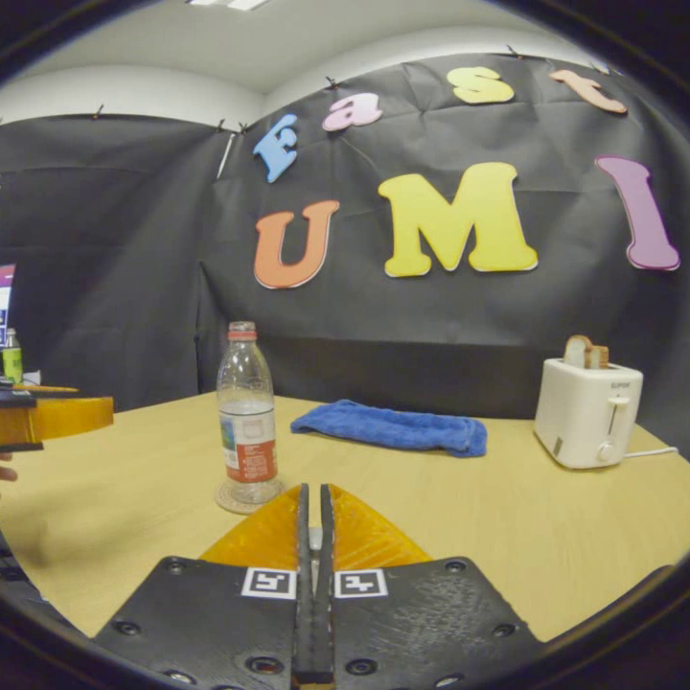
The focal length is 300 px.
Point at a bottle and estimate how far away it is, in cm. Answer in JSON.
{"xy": [245, 384], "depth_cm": 27.7}
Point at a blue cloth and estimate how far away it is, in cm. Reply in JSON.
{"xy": [348, 420], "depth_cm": 55.1}
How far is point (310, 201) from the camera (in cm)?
80.0
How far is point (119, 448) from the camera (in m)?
0.41
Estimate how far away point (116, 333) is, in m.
0.90
